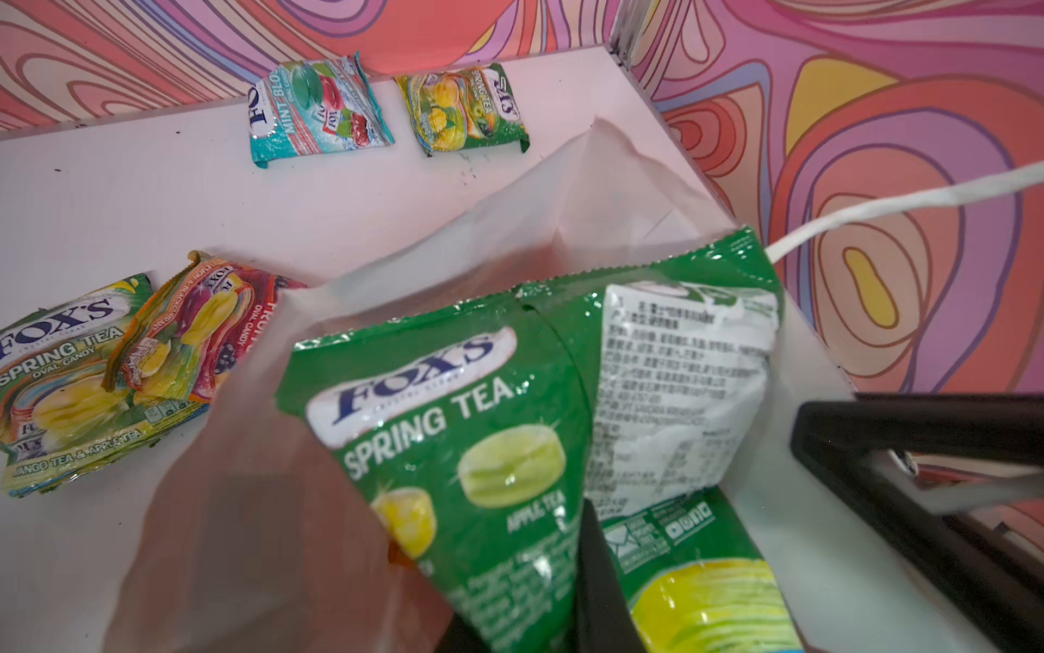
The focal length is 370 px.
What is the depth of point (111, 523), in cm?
27.6
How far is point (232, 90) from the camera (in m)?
0.47
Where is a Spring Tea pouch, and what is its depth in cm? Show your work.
Position in the image: (462, 107)
Endpoints: (411, 120), (517, 106)
Apparent span = sqrt((517 - 411)**2 + (120 - 106)**2) = 107 px
True span ~ 13.4 cm
Distance = focal length * true span / apparent span = 370 * 13.4 / 107 = 46.3 cm
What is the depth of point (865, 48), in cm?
36.3
